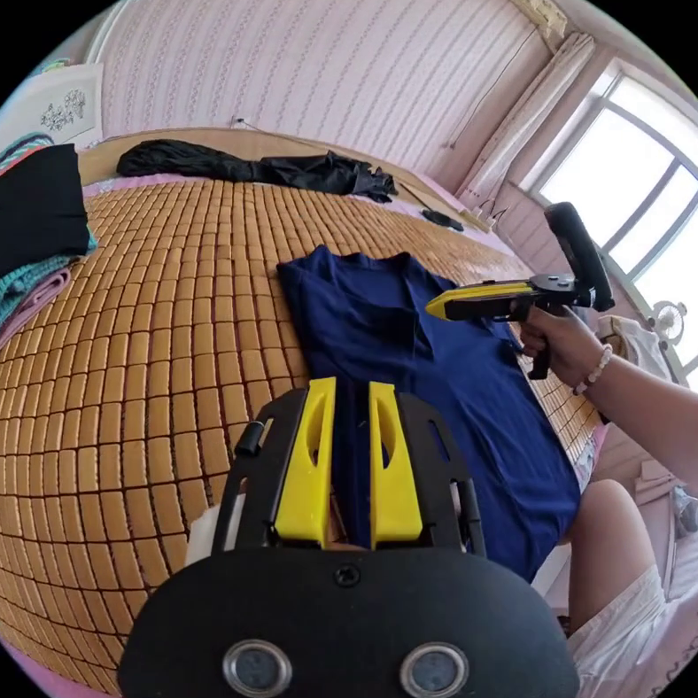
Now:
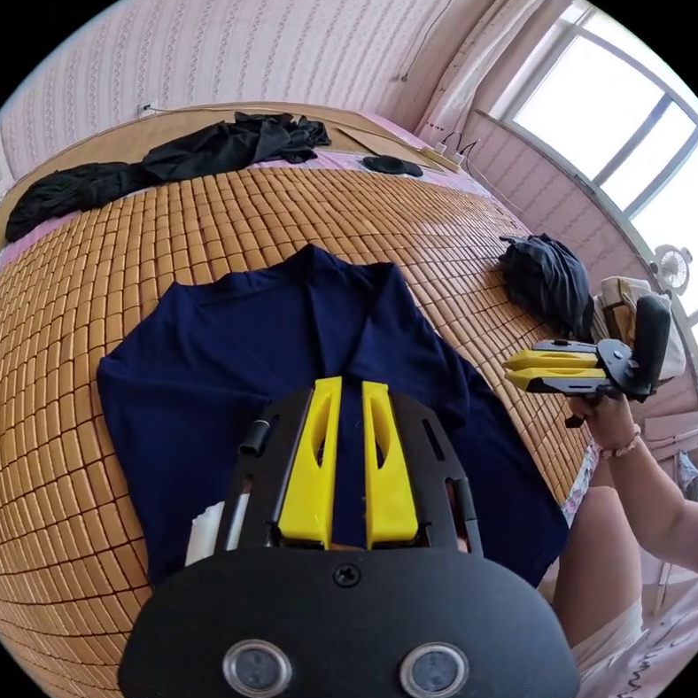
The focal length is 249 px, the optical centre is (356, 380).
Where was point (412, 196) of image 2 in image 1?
[457, 243]
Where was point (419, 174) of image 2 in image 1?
[461, 229]
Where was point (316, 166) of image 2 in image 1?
[392, 208]
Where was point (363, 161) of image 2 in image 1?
[422, 213]
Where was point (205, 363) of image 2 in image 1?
[347, 293]
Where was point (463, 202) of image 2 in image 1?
[493, 256]
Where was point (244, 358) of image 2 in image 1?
[370, 299]
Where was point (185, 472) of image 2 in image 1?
[332, 344]
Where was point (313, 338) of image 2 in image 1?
[408, 304]
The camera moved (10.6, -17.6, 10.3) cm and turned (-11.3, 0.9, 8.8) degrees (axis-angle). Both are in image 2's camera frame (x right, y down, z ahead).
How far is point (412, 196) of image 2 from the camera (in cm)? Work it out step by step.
Match in image 1: (457, 243)
Lens distortion: too large to triangulate
Estimated depth ≈ 54.6 cm
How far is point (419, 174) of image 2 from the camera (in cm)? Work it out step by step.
Match in image 1: (461, 229)
Lens distortion: too large to triangulate
Estimated depth ≈ 64.6 cm
